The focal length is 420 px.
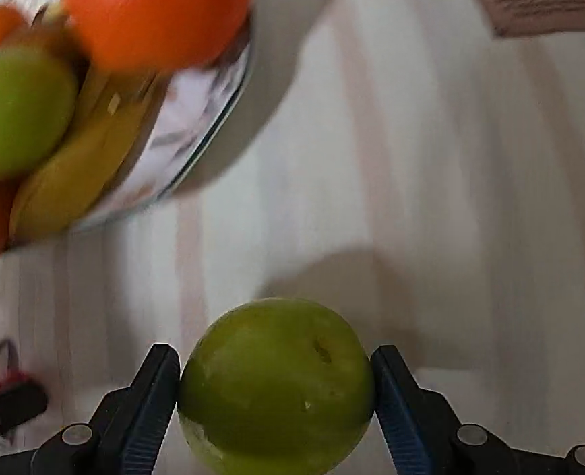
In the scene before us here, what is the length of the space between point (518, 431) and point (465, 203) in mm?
75

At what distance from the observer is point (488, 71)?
131 mm

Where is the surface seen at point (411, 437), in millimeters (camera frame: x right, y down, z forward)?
(26, 43, 80)

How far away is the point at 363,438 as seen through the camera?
0.399 ft

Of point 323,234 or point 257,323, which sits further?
point 323,234

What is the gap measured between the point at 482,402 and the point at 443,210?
0.062m

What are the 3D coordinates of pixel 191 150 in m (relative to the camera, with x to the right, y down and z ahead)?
(-0.037, -0.032, 0.148)

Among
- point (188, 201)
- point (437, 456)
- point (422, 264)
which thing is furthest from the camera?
point (188, 201)

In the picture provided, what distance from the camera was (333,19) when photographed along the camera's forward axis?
15.6 cm

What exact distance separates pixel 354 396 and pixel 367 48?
124mm

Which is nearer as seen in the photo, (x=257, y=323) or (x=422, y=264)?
(x=257, y=323)

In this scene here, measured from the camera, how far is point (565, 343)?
0.347 feet

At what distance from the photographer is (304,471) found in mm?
91

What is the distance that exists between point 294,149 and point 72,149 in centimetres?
8.0

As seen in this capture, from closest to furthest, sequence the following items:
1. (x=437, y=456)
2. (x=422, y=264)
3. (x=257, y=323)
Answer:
(x=437, y=456) < (x=257, y=323) < (x=422, y=264)

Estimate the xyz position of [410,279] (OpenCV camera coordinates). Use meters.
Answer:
(0.037, 0.013, 0.127)

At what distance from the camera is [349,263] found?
0.442 feet

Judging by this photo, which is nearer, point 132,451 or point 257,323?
point 132,451

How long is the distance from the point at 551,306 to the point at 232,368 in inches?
3.80

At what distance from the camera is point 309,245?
140 mm

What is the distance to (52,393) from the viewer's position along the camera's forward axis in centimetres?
16.9

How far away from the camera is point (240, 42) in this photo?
0.485 feet

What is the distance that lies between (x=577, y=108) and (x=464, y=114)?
0.145 feet
